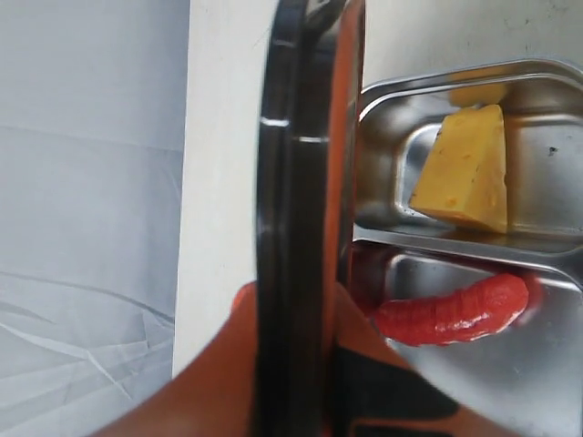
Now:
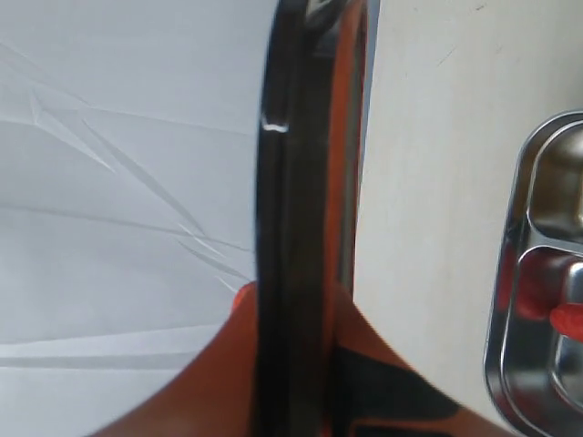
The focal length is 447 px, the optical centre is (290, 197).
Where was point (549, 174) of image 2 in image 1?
[363, 157]
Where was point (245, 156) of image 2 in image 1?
[26, 155]
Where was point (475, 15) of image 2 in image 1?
out of view
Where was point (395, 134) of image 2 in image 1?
[216, 126]
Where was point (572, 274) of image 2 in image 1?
[393, 268]
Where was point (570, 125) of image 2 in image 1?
[380, 99]
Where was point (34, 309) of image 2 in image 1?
out of view
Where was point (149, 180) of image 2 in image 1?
out of view
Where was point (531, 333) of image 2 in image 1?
hidden
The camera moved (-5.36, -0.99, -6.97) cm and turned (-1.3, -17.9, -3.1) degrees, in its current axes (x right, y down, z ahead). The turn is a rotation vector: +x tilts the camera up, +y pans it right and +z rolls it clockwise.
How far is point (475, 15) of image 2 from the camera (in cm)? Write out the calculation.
Match in image 1: out of view, so can't triangulate
Depth by eye ≈ 47.2 cm
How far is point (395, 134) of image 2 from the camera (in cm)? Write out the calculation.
Match in image 1: (216, 126)
Lens distortion: small
Corrected for the turn = (216, 126) rotated by (1.3, 17.9, 3.1) degrees = (361, 115)
Shift in x = 361 - 395 = -34 px
Pixels from centre = 361 - 290 = 71 px
Depth = (focal length * move right - pixels from centre * move ahead) / shift = (447 * (-5.36) - 71 * (-6.97)) / (-34) = (-2395.92 - (-494.87)) / (-34) = -1901.05 / (-34) = 55.9 cm
